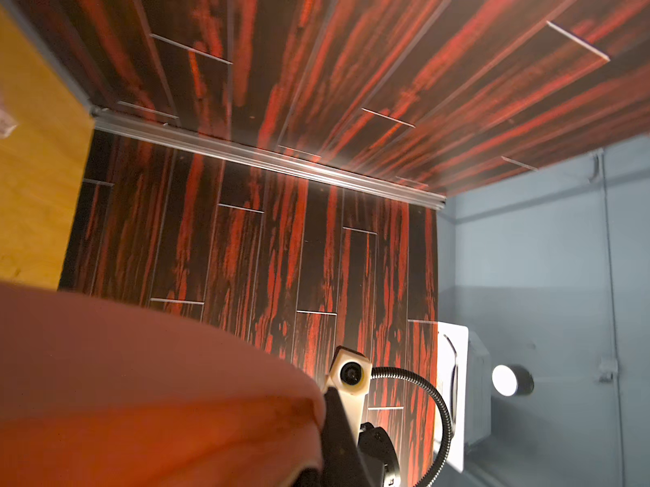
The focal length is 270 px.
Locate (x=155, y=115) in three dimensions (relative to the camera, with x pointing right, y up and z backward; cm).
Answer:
(-37.0, 26.0, -58.7)

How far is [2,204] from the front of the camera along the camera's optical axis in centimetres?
35.3

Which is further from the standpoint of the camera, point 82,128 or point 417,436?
point 417,436

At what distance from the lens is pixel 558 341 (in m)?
2.22

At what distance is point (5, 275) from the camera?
37.3 cm

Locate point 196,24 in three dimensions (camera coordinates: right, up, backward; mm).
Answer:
(-170, 269, -358)

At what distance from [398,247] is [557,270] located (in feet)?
7.47

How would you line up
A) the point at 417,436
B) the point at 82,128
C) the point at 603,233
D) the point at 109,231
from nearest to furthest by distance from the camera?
the point at 82,128
the point at 109,231
the point at 417,436
the point at 603,233

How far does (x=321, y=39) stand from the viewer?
14.23 inches

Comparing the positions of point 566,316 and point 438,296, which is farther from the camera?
point 566,316

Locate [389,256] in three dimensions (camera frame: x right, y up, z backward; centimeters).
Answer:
(18.9, -3.7, -81.2)

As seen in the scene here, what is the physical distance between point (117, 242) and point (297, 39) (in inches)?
21.02

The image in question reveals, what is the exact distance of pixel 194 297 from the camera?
0.62 m

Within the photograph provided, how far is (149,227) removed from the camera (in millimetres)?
609

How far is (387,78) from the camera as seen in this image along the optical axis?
1.371 ft

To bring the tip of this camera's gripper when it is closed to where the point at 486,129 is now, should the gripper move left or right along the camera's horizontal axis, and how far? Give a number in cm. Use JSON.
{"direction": "right", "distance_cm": 29.8}

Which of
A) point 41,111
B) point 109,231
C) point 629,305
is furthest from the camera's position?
point 629,305

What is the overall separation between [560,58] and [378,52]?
225 millimetres

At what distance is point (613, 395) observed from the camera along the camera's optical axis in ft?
6.19

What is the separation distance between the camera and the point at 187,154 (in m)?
0.66

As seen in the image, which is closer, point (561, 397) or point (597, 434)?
point (597, 434)

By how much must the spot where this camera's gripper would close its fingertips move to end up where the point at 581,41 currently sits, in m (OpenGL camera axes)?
(0.302, 0.274, -0.241)

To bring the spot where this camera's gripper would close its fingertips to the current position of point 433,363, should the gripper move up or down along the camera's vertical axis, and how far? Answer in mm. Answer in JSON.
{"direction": "down", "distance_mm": 277}

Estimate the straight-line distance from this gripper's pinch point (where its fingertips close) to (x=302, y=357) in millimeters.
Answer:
638

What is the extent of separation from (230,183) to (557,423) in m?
2.84

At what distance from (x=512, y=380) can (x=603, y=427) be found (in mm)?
945

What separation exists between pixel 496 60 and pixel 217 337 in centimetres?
45.6
